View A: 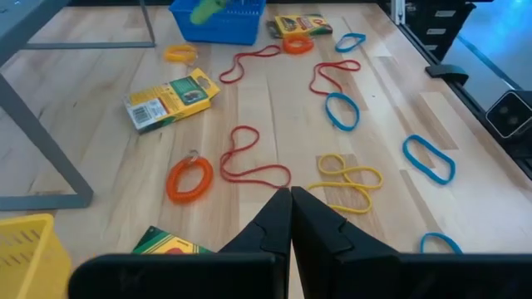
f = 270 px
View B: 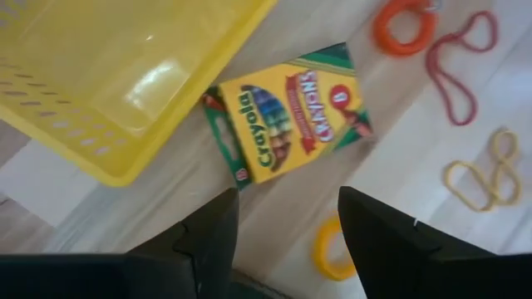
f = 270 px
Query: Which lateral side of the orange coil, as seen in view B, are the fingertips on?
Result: Left.
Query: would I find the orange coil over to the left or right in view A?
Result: Left.
